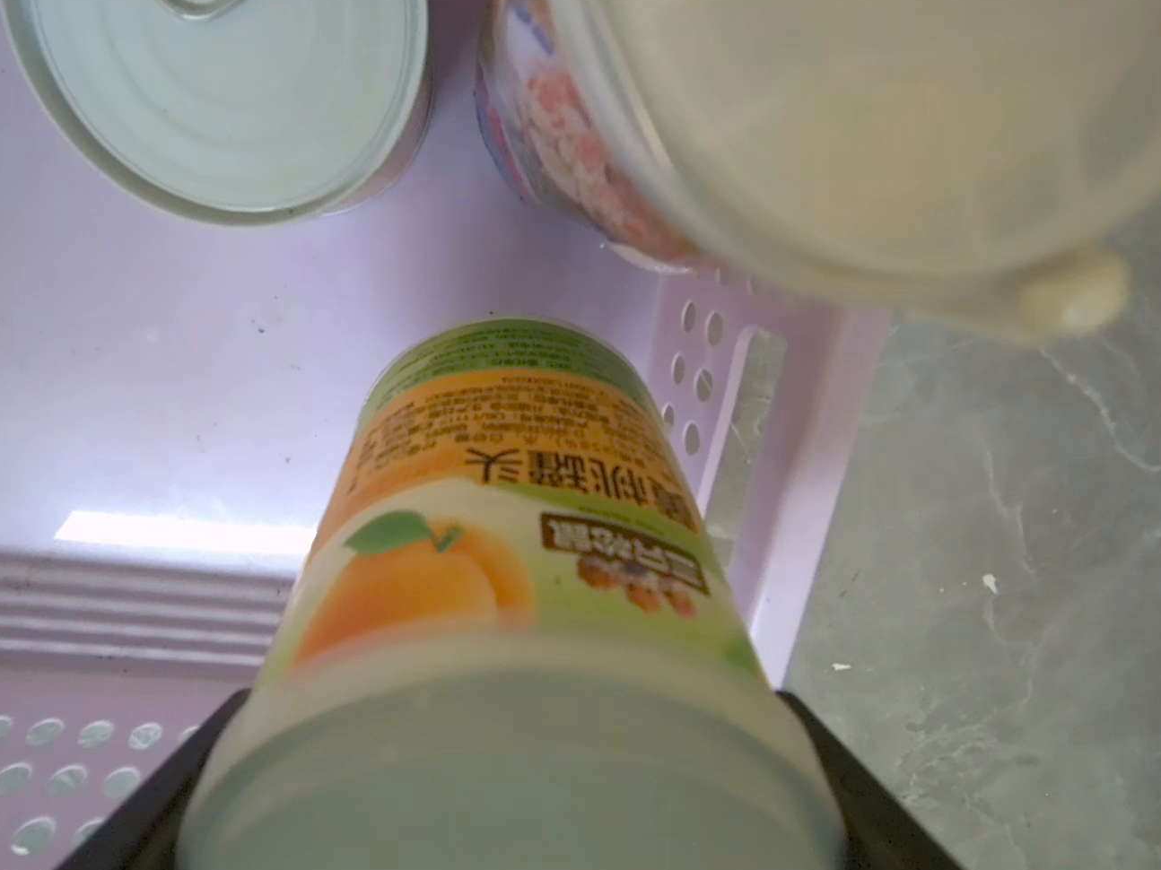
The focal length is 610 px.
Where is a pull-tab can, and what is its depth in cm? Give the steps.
Pixel: (213, 21)
Edge pixels: (12, 30), (427, 30)
Apparent span = 427 - 12 = 415 px
Actual span ≈ 7.8 cm
Depth = focal length * actual span / apparent span = 610 * 7.8 / 415 = 11.5 cm
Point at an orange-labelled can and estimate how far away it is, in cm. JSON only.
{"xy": [509, 573], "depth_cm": 6.9}
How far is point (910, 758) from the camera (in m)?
0.27
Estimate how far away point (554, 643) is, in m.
0.06
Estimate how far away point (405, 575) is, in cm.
7.1
